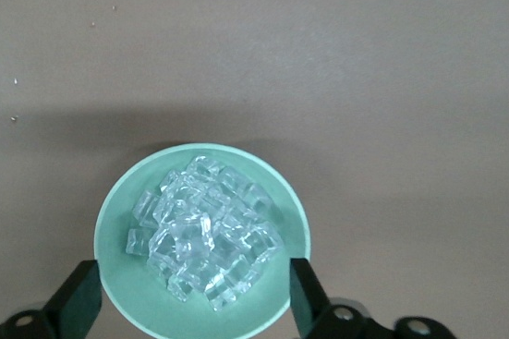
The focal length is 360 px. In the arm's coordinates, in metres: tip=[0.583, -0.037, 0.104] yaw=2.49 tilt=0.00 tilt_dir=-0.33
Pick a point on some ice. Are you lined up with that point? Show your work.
Ice: at (202, 230)
Spot straight below the gripper: (201, 211)
Error right in the image ≈ 0.000 m
Error up in the image ≈ -0.015 m
Image right, in the arm's axes = (cos(yaw), sin(yaw)) = (cos(2.49), sin(2.49)) = (-0.795, 0.606)
Image up, in the arm's axes = (-sin(yaw), cos(yaw)) = (-0.606, -0.795)
Move = error right * image right + error up * image up = 0.000 * (-0.795, 0.606) + (-0.015) * (-0.606, -0.795) = (0.009, 0.012) m
New position = tip + move = (0.583, -0.037) + (0.009, 0.012) = (0.592, -0.025) m
Distance to move = sqrt(0.009^2 + 0.012^2) = 0.015 m
Lined up (within 0.02 m)? 0.015 < 0.02, so yes
